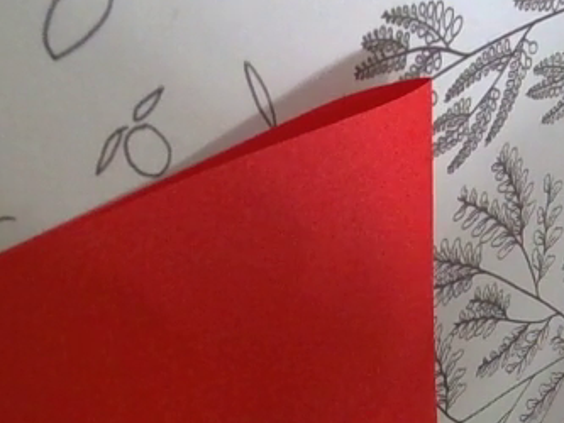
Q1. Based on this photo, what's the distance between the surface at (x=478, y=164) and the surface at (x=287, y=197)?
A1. 4.2cm

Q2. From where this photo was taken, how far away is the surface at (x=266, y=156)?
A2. 7.2cm

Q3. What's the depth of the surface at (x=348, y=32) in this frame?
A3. 7.9cm

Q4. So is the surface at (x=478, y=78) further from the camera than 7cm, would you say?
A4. Yes

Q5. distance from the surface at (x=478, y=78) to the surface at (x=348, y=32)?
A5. 2.9cm

